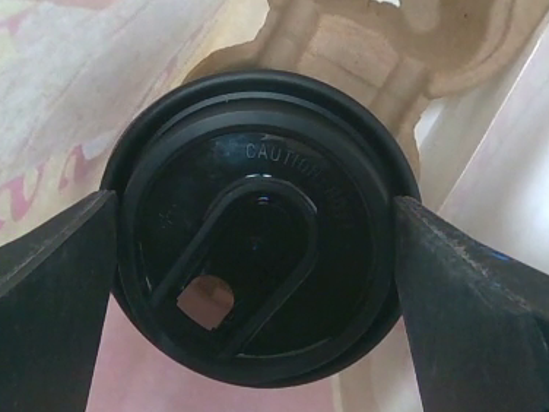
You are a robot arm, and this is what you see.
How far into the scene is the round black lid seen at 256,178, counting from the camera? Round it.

13 cm from the camera.

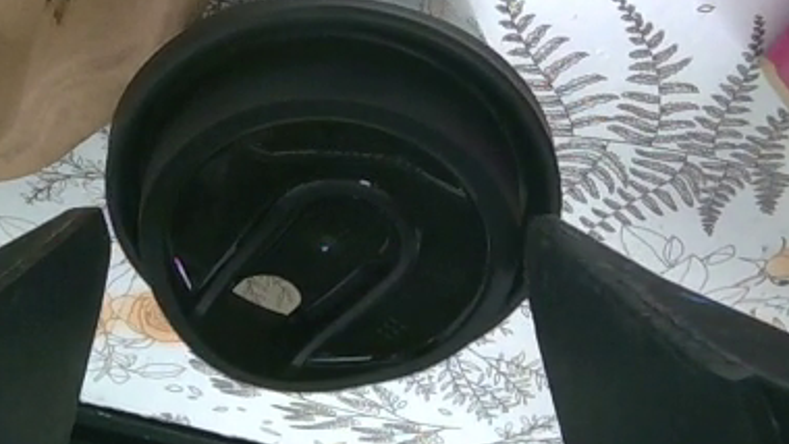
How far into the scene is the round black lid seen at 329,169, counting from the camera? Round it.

15 cm from the camera.

